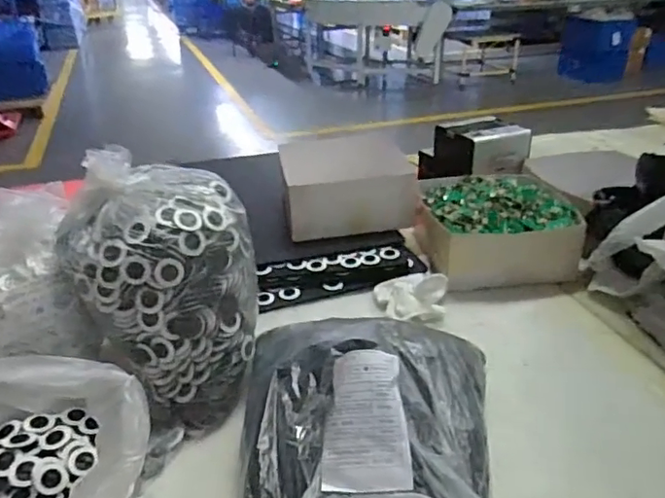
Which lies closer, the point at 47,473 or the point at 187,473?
the point at 47,473

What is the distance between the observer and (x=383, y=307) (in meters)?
0.747

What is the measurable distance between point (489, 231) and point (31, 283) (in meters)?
0.569

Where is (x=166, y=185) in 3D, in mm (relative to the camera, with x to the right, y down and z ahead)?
(-171, -66, 570)

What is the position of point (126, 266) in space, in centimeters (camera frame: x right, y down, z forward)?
(-19.0, 1.7, 51.0)

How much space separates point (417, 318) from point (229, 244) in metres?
0.277

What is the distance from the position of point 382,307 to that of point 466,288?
0.133 meters

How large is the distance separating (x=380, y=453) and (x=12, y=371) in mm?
298

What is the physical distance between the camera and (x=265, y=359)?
0.582m

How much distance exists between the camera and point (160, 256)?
20.43 inches

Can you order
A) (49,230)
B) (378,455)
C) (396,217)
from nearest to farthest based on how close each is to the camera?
(378,455) < (49,230) < (396,217)

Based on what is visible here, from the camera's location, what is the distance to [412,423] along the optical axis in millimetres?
469

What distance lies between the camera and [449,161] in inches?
39.66

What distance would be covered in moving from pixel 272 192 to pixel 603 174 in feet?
2.140

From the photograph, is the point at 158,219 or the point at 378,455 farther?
the point at 158,219

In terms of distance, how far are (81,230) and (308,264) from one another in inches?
13.48

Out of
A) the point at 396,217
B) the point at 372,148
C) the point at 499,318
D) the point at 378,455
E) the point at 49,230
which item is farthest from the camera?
the point at 372,148

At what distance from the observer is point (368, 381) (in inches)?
18.19

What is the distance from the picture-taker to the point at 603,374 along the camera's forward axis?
650mm

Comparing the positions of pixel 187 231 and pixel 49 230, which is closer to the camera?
pixel 187 231

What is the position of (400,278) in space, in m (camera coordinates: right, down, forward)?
(0.095, 0.042, 0.778)

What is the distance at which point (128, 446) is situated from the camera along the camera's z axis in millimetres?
427

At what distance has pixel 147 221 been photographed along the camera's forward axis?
0.522 m
